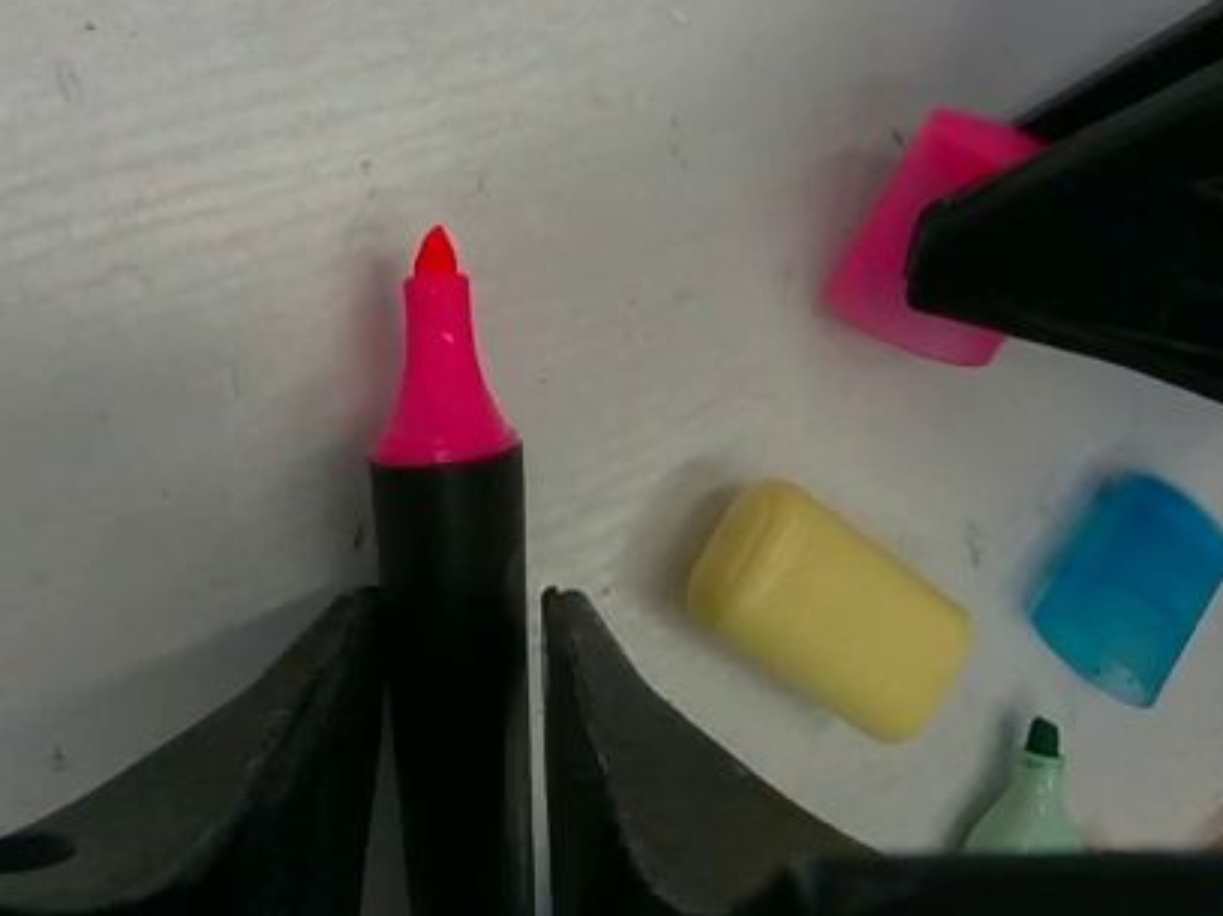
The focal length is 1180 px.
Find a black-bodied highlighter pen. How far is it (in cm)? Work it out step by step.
Location: (446, 467)
Edges: (385, 650), (526, 640)
Size in pixels = √((526 − 385)² + (650 − 640)²) = 141 px
Physical size ≈ 1.7 cm
Depth = focal length × physical size ÷ size in pixels = 1180 × 1.7 ÷ 141 = 14.2 cm
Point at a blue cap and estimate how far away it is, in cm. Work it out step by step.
Location: (1140, 566)
Edges: (1080, 674), (1180, 492)
Size in pixels = √((1180 − 1080)² + (674 − 492)²) = 208 px
Physical size ≈ 3.4 cm
Depth = focal length × physical size ÷ size in pixels = 1180 × 3.4 ÷ 208 = 19.3 cm
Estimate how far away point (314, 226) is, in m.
0.148
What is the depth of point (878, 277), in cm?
16.8
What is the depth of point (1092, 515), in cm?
19.4
